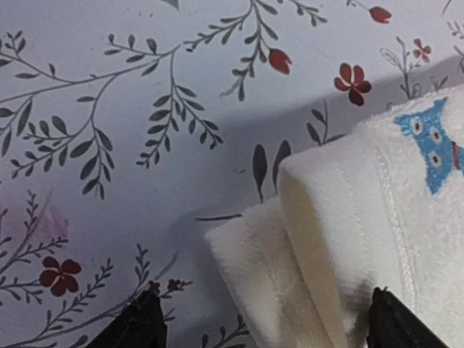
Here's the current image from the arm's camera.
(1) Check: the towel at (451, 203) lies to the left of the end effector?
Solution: No.
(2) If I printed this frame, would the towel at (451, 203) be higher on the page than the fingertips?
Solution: Yes.
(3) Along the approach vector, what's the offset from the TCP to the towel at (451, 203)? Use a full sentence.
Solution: The forward offset of the towel at (451, 203) from the gripper's fingertips along the approach axis is 0.028 metres.
